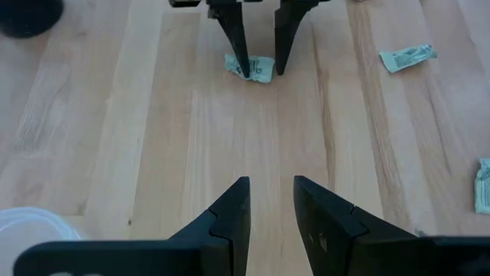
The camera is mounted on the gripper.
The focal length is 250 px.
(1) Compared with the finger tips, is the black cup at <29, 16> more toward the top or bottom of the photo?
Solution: The black cup at <29, 16> is closer to the top edge than the finger tips.
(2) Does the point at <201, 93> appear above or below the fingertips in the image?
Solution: The point at <201, 93> appears above the fingertips in the image.
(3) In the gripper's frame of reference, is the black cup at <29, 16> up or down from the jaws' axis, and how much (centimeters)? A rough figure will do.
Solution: Shift 9 cm up.
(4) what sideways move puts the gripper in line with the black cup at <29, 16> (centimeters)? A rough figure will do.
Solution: About 27 cm to the left, I think.
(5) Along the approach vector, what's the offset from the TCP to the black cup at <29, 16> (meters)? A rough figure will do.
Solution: It's 0.23 m.
